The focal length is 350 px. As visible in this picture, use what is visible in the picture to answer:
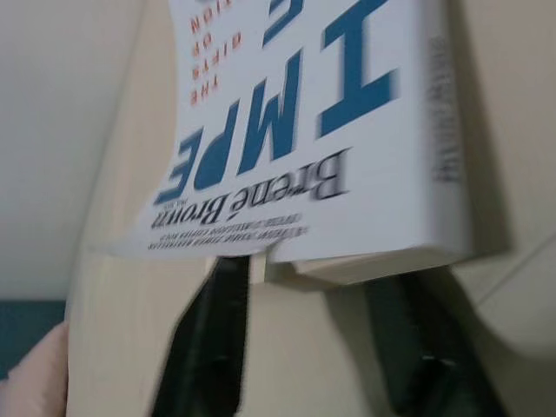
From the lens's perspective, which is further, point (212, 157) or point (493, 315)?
point (212, 157)

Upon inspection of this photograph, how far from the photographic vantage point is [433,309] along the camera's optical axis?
2.82 inches

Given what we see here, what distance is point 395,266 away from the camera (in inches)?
2.75

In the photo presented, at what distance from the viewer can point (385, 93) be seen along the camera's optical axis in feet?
0.248

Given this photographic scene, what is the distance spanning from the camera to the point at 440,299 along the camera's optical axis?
3.14 inches

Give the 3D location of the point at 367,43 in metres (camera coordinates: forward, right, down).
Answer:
(0.087, 0.022, -0.040)

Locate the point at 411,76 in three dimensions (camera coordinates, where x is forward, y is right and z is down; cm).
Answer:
(7.3, 2.7, -2.7)

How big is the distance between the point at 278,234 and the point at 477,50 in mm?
63

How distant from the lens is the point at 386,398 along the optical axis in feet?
0.292

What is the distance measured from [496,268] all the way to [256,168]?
7.1cm

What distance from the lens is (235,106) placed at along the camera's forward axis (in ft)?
0.487

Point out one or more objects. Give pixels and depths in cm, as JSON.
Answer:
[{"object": "book", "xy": [304, 129], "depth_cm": 9.7}]

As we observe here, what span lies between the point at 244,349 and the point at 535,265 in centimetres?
6.0

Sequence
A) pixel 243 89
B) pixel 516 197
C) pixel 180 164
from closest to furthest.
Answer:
pixel 516 197 → pixel 243 89 → pixel 180 164

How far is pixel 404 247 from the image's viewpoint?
6.1 centimetres

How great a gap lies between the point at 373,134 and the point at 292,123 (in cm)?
3.6

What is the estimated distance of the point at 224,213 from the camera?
0.119 meters
